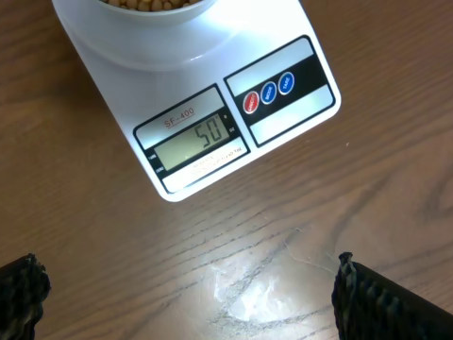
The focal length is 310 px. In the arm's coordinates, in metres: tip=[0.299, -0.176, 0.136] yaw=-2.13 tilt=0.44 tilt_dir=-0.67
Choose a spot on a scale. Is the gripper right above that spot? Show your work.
Scale: at (216, 85)
Where the gripper would land: (182, 209)
Gap right in the picture ≈ 0.022 m
Gap up in the picture ≈ 0.091 m
Picture right, in the arm's axes = (cos(yaw), sin(yaw)) = (cos(-2.13), sin(-2.13)) = (-0.531, -0.848)
Picture up, in the arm's axes = (-sin(yaw), cos(yaw)) = (0.848, -0.531)
Move = gap right × picture right + gap up × picture up = 0.022 × (-0.531, -0.848) + 0.091 × (0.848, -0.531) = (0.065, -0.067) m
Goal = tip + move = (0.299, -0.176) + (0.065, -0.067) = (0.364, -0.243) m
Distance to move = √(0.065² + (-0.067)²) = 0.093 m
Lined up (within 0.02 m)? 0.093 ≥ 0.02, so no
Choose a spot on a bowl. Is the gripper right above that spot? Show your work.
Bowl: at (166, 18)
Where the gripper would land: (182, 209)
Gap right in the picture ≈ -0.012 m
Gap up in the picture ≈ 0.119 m
Picture right, in the arm's axes = (cos(yaw), sin(yaw)) = (cos(-2.13), sin(-2.13)) = (-0.531, -0.848)
Picture up, in the arm's axes = (-sin(yaw), cos(yaw)) = (0.848, -0.531)
Move = gap right × picture right + gap up × picture up = -0.012 × (-0.531, -0.848) + 0.119 × (0.848, -0.531) = (0.107, -0.053) m
Goal = tip + move = (0.299, -0.176) + (0.107, -0.053) = (0.406, -0.229) m
Distance to move = √(0.107² + (-0.053)²) = 0.119 m
Lined up (within 0.02 m)? 0.119 ≥ 0.02, so no
